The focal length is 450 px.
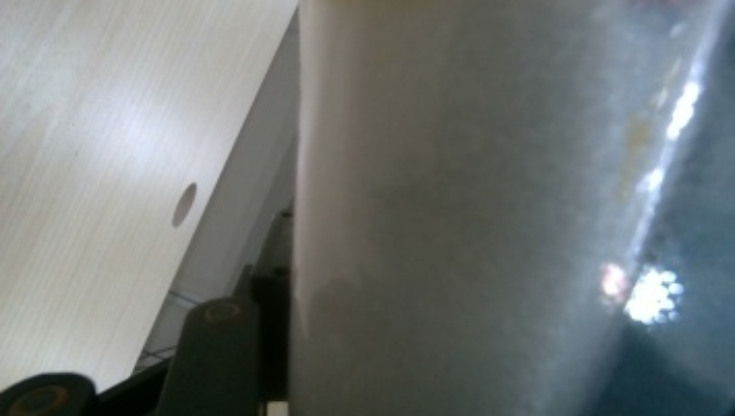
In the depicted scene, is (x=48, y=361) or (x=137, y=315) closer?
(x=48, y=361)

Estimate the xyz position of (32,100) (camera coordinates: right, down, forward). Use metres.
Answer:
(-0.131, -0.042, 0.167)

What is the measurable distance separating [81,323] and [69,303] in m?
0.035

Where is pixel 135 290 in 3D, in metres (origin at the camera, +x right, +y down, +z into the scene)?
(-0.193, 0.069, 0.363)

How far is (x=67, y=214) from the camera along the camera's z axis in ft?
0.724

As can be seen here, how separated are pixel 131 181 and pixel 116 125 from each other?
0.052 metres

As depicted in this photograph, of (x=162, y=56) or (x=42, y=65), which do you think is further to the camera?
(x=162, y=56)

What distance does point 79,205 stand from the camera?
229 mm

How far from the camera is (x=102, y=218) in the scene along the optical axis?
0.845ft

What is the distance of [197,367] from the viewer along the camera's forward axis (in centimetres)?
6.2

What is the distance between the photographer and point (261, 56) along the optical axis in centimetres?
44.9

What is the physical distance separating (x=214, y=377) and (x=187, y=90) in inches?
11.24

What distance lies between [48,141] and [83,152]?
0.027 meters

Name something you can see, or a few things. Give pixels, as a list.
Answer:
- bag (483, 230)

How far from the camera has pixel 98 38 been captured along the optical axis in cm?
19.1

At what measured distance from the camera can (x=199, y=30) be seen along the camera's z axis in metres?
0.285

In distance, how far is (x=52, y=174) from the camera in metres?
0.196

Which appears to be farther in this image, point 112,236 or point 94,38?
point 112,236
